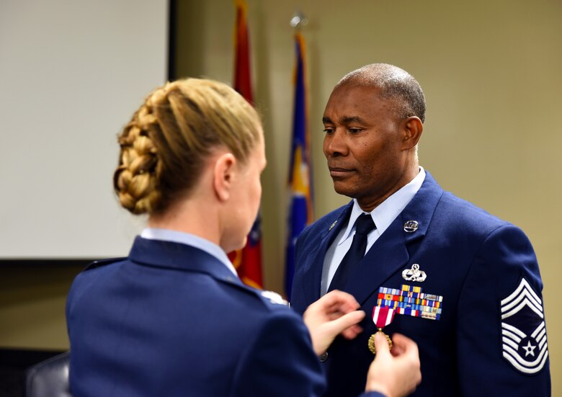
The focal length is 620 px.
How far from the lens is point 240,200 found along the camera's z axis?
1.01 metres

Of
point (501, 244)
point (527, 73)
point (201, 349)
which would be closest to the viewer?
point (201, 349)

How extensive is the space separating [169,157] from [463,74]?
3447 millimetres

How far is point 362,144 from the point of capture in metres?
1.68

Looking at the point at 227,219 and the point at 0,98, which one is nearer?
the point at 227,219

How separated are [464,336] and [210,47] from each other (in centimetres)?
355

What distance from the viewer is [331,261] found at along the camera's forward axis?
1708 millimetres

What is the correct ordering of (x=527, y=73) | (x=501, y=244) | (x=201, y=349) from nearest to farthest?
(x=201, y=349) → (x=501, y=244) → (x=527, y=73)

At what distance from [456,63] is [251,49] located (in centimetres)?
143

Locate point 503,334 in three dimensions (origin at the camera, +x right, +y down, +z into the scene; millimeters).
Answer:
(487, 299, 1359)

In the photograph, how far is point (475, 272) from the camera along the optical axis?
140 centimetres

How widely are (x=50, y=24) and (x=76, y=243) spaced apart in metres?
1.47

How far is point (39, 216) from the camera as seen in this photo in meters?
4.12

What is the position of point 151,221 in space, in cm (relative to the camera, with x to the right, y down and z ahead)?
(-21, 4, 102)

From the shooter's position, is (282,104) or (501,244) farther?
(282,104)

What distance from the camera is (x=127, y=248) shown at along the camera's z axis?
13.5 feet

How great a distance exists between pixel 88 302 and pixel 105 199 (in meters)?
3.24

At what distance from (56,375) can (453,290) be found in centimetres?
110

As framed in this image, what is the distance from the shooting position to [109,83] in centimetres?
415

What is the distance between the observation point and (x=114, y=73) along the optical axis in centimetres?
416

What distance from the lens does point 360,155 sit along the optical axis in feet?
5.51

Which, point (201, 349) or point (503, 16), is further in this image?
point (503, 16)

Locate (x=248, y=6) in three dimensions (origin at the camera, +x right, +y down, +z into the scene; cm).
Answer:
(-24, -138, 445)
